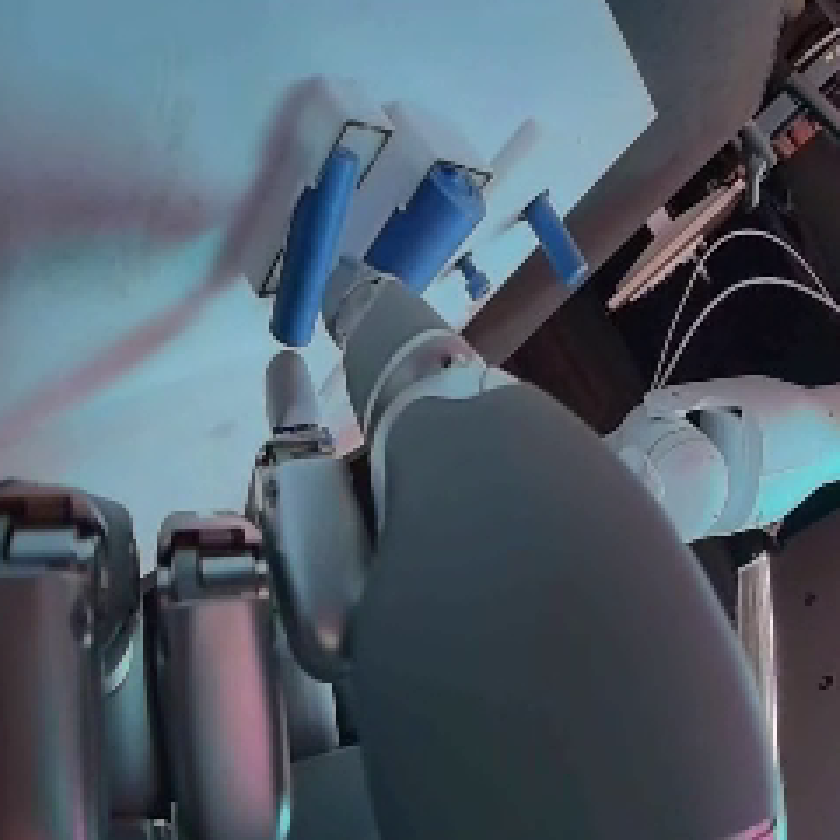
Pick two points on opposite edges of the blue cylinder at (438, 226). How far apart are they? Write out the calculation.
Actual size ≈ 2.0 cm
Opposite edges: (408, 204), (462, 243)
Apparent size = √((462 - 408)² + (243 - 204)²) = 67 px
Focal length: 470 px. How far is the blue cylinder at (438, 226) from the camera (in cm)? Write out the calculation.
Distance from the camera = focal length × actual size / apparent size = 470 × 2.0 / 67 = 14.0 cm
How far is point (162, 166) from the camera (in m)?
0.092
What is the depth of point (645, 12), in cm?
16.2
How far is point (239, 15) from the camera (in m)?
0.076
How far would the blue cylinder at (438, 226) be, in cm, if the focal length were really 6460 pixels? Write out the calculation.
Distance from the camera = focal length × actual size / apparent size = 6460 × 2.0 / 67 = 192.8 cm
